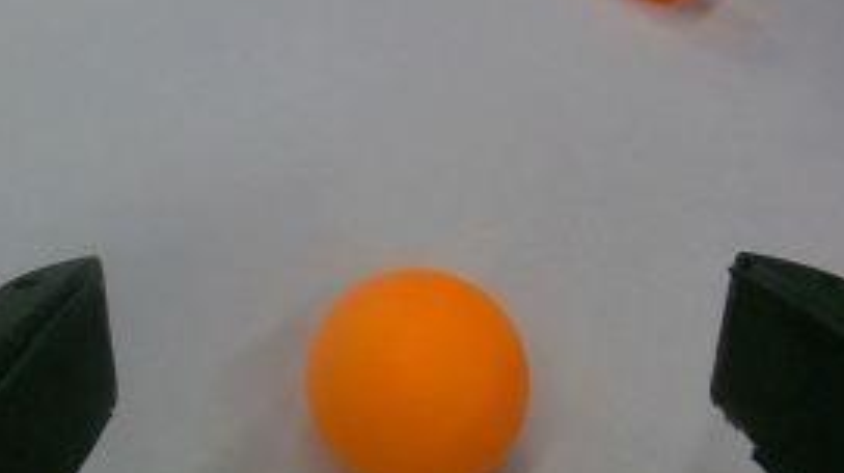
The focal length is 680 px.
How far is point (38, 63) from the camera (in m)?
0.21
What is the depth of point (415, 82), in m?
0.22
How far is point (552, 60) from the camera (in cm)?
23.4
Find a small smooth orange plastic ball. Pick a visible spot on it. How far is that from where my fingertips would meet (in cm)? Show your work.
Where the fingertips would meet: at (403, 287), depth ≈ 11.4 cm
Small smooth orange plastic ball: at (415, 371), depth ≈ 10.8 cm
Ahead = object depth − fingertip depth = 10.8 − 11.4 = -0.6 cm
Right of the fingertips ≈ 0.1 cm
Down from the fingertips ≈ 1.3 cm
Distance = √(ahead² + right² + down²) = √((-0.6)² + 0.1² + 1.3²) = 1.4 cm
